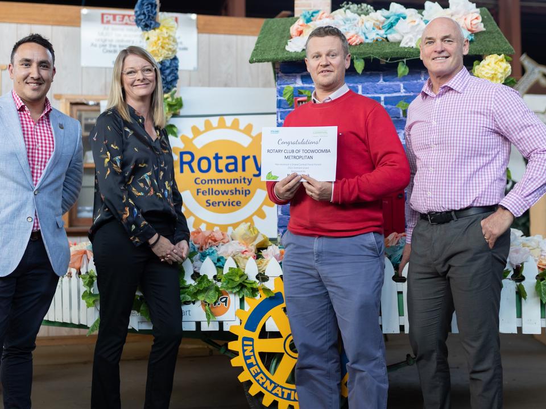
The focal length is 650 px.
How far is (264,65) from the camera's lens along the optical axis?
6253 millimetres

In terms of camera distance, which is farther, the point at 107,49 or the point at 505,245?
the point at 107,49

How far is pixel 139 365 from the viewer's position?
17.0 ft

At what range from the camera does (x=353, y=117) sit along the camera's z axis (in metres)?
2.68

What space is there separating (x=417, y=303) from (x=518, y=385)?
2.17 metres

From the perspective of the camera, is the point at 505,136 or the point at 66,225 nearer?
the point at 505,136

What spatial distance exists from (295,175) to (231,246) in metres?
1.10

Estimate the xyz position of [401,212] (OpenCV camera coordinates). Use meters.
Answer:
(0.80, 0.05, 4.04)

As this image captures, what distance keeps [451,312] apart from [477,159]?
2.18 feet

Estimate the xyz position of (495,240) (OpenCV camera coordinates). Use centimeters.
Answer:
(88, 14, 259)

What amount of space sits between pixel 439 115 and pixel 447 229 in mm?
500

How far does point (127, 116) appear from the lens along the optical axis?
9.77 feet

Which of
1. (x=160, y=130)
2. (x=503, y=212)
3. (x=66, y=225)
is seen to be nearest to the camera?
(x=503, y=212)

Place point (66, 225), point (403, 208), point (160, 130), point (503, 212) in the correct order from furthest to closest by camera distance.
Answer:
point (66, 225) → point (403, 208) → point (160, 130) → point (503, 212)

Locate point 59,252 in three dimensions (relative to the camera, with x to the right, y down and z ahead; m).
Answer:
(-0.91, 0.21, 2.77)

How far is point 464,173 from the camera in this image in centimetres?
269

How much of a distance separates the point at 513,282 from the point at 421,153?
990 mm

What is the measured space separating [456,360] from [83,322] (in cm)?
318

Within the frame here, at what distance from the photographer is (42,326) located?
19.2ft

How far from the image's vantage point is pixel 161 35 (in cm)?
455

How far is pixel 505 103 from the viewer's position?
2709 millimetres

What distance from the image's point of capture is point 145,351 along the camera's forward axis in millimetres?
5719

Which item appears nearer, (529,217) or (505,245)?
(505,245)
